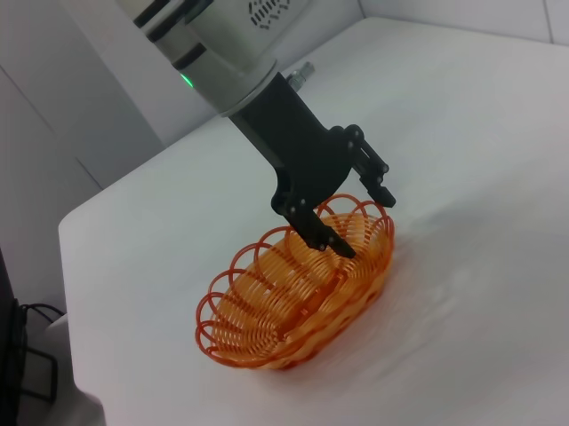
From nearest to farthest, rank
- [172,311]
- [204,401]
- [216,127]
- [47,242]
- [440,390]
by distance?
[440,390]
[204,401]
[172,311]
[216,127]
[47,242]

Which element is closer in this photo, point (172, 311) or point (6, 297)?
point (172, 311)

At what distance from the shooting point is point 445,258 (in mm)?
405

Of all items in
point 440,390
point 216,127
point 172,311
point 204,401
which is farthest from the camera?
point 216,127

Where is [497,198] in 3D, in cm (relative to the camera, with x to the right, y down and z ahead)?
(16.3, -1.3, 42.8)

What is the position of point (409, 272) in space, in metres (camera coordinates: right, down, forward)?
(0.091, 0.044, 0.412)

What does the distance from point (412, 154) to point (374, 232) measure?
0.452ft

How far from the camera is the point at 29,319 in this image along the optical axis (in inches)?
44.11

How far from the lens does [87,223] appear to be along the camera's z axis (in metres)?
0.782

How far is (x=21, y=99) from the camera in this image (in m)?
1.077

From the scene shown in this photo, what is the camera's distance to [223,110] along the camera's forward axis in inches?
13.16

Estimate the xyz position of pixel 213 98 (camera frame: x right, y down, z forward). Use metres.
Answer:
(-0.047, -0.071, 0.330)

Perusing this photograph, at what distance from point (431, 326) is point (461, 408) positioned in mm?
64

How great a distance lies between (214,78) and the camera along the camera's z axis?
319 millimetres

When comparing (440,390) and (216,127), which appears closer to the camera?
(440,390)

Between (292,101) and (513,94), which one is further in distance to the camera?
(513,94)

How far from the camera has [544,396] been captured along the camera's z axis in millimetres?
296

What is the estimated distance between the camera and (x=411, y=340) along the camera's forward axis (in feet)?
1.195

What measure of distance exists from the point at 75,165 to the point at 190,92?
44.5 centimetres

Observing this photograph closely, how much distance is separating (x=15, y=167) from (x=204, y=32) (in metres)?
0.975

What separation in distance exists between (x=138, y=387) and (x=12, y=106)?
2.728 feet

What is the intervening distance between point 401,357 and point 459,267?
0.083 meters

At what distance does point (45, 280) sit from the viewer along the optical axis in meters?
1.249
